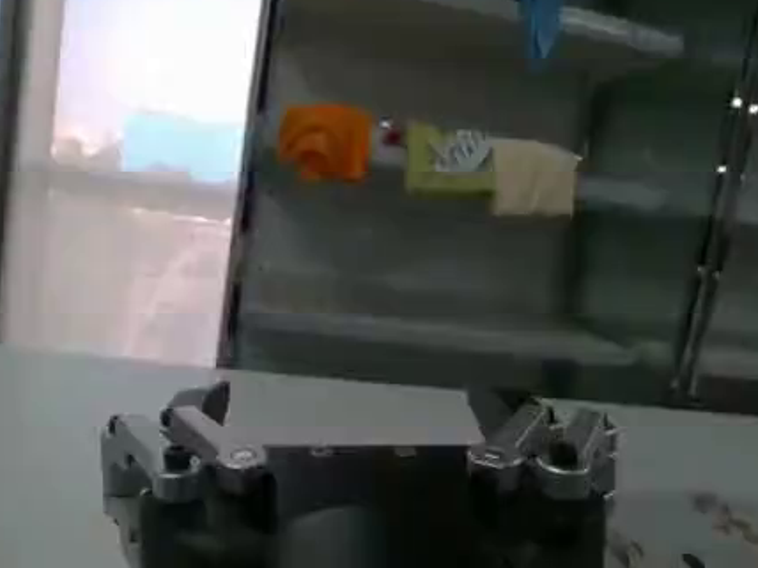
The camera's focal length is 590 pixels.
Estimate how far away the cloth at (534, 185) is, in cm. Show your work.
Real size ≈ 15.0 cm
Opposite edges: (534, 142), (534, 213)
Apparent size = 213 − 142 = 71 px
Depth = focal length × real size ÷ apparent size = 590 × 15.0 ÷ 71 = 124.6 cm
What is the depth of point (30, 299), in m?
1.724
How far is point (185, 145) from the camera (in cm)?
171.2
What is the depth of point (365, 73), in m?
1.554
